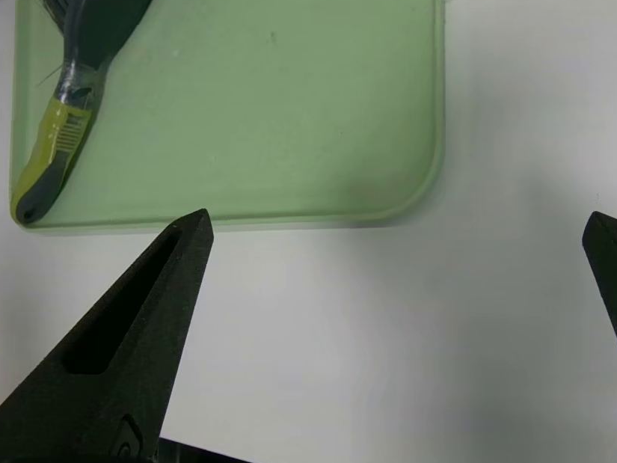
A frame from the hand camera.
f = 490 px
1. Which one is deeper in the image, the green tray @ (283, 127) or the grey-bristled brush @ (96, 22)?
The grey-bristled brush
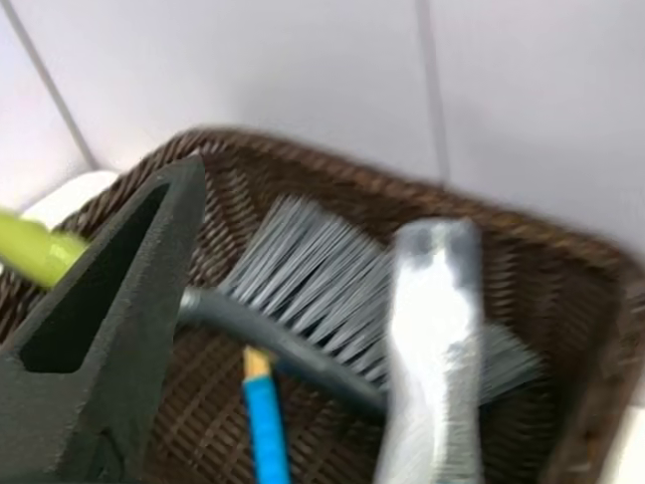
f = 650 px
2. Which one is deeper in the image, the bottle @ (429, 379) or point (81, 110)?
Point (81, 110)
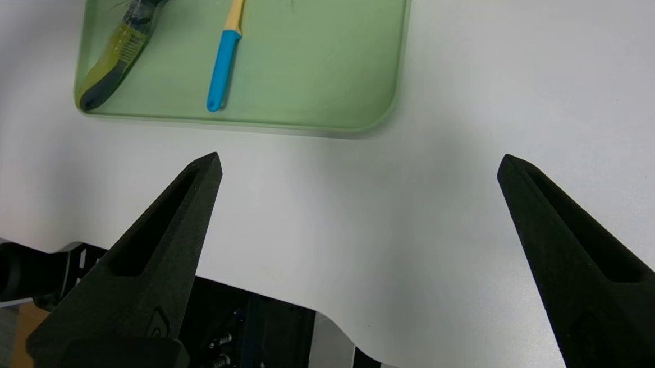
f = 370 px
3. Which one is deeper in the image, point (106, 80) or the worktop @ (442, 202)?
Point (106, 80)
